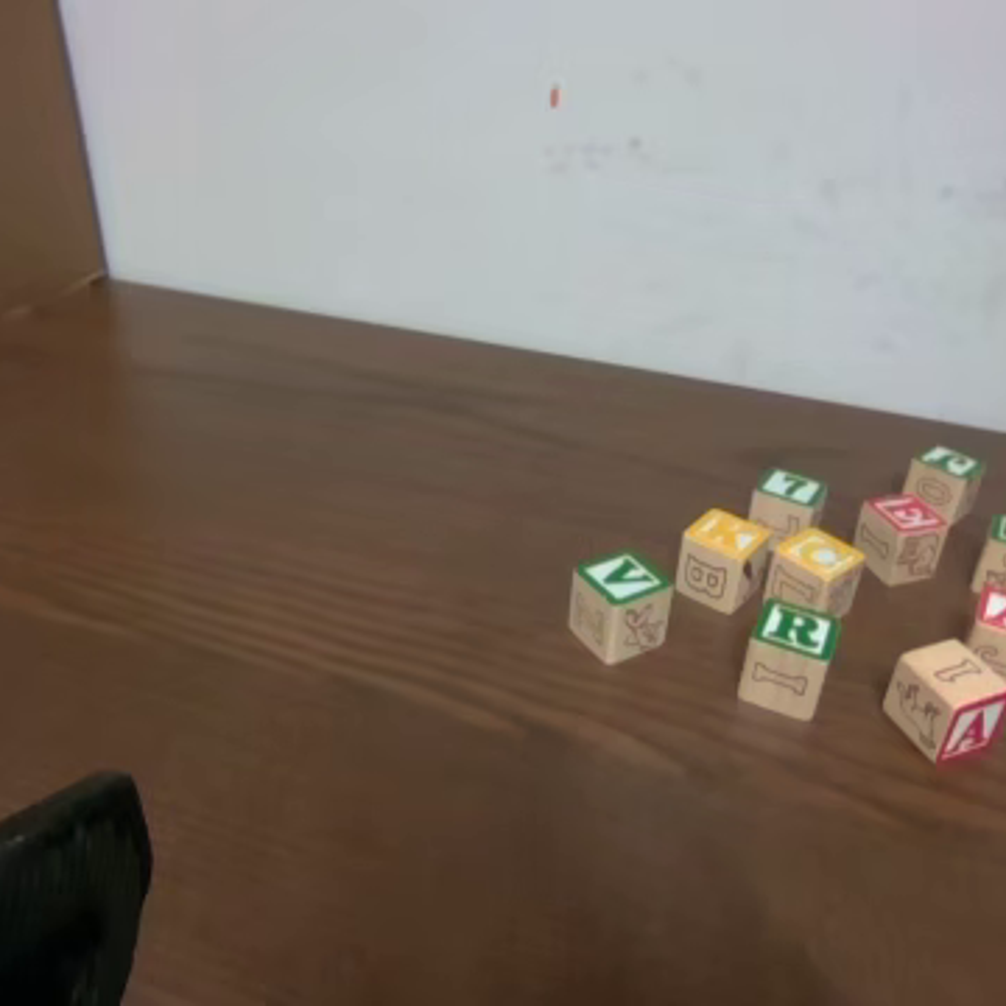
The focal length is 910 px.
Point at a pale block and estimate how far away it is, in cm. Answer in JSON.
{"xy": [618, 616], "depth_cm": 35.4}
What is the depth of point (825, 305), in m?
0.584
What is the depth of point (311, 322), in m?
0.662
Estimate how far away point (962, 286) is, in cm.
55.7
